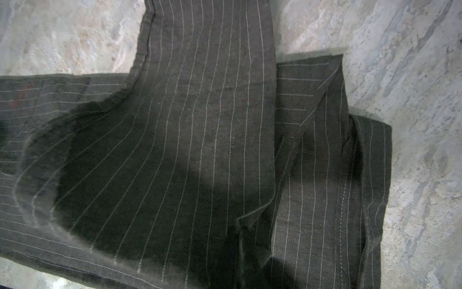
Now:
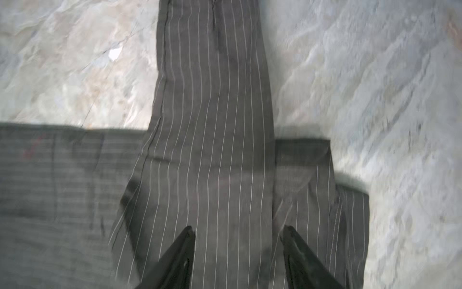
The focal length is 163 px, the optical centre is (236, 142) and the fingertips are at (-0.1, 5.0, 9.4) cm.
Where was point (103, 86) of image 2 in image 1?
[91, 29]
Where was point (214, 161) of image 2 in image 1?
[203, 89]
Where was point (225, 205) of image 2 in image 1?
[213, 135]
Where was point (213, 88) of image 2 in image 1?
[205, 17]
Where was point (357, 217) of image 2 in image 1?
[376, 151]
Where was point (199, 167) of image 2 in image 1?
[186, 97]
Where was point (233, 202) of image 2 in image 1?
[223, 128]
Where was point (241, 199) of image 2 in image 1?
[234, 123]
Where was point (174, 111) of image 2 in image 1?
[162, 47]
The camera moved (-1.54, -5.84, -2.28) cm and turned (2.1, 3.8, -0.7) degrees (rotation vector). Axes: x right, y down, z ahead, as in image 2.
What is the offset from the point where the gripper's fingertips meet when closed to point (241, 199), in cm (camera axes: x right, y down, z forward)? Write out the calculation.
Same point in image 1: (234, 123)
Lens distortion: small, but non-square pixels can throw off triangulation
Estimated depth ~ 18.7 cm
Right of the camera ~ 0.5 cm
Down from the camera ~ 6.1 cm
Offset = (right, down, depth) - fingertips = (0.5, 6.1, 18.7) - (-0.1, 5.0, 9.4) = (0.6, 1.1, 9.3) cm
Between the fingers? no
